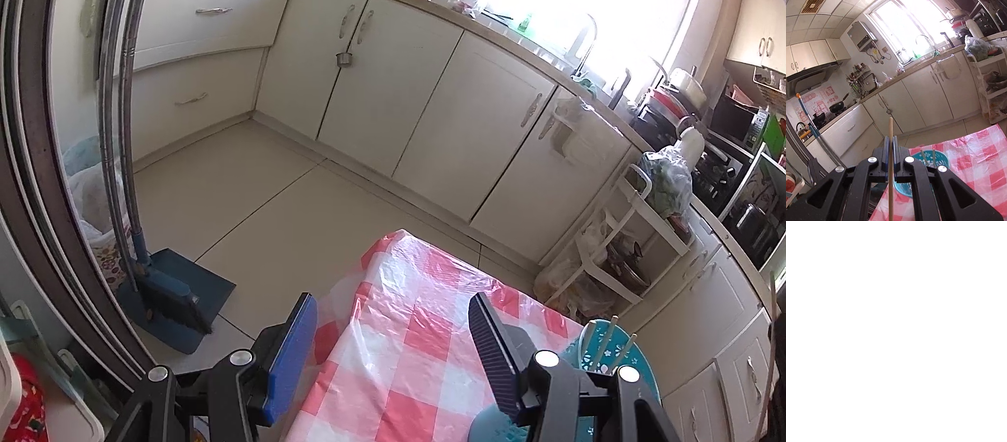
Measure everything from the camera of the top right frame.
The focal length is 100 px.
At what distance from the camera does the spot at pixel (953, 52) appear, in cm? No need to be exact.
Around 78 centimetres
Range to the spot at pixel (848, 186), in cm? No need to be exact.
Around 6 centimetres
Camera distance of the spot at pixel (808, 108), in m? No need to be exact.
Around 1.25 metres
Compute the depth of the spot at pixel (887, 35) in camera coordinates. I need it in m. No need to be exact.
Around 1.44 metres
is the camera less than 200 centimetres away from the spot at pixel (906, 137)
Yes
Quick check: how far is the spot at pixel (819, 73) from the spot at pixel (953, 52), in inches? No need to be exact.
Around 69 inches
